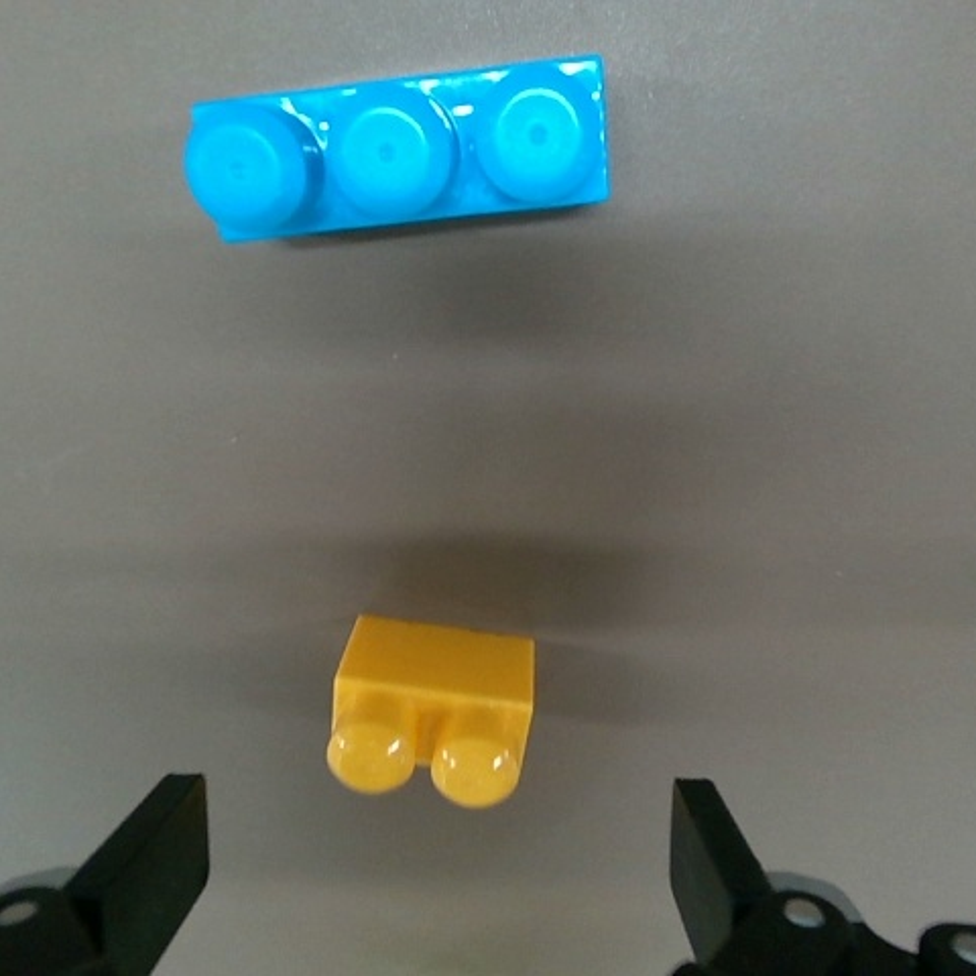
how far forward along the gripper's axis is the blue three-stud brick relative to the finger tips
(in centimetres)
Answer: 1.8 cm.
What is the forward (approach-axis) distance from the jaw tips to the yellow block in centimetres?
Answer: 7.8 cm.
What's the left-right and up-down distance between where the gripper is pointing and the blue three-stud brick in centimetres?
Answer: Left: 1.0 cm / up: 13.7 cm.
